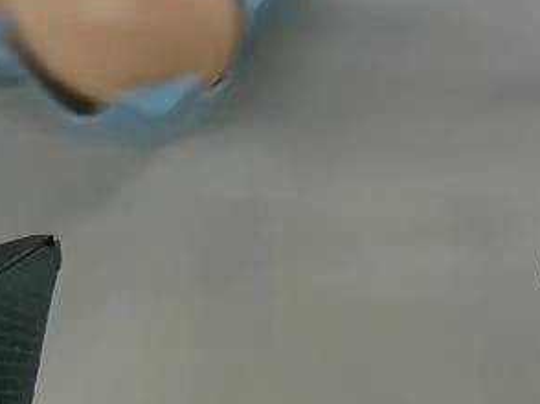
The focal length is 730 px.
[INFO] distance camera to pixel [98, 173]: 17 cm
[INFO] pixel [140, 37] observed depth: 15 cm
[INFO] pixel [177, 162] depth (from camera): 17 cm
[INFO] camera range to pixel [74, 19]: 15 cm
[INFO] depth of pixel [135, 39]: 15 cm
[INFO] depth at pixel [24, 357]: 9 cm
